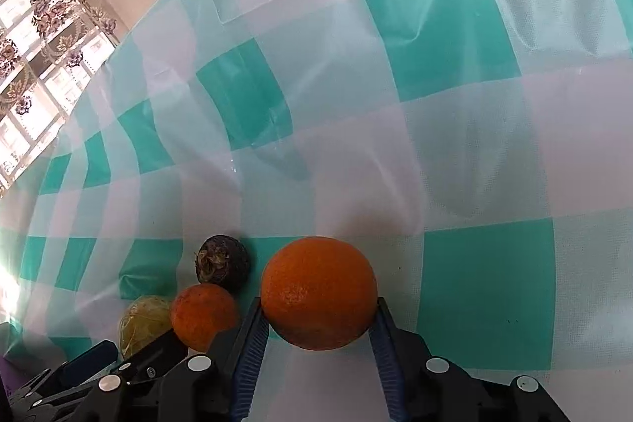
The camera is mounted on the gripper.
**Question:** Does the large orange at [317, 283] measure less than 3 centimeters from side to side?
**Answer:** No

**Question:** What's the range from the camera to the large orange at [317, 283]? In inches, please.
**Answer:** 3.8 inches

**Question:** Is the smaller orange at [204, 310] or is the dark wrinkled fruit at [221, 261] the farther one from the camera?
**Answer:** The dark wrinkled fruit

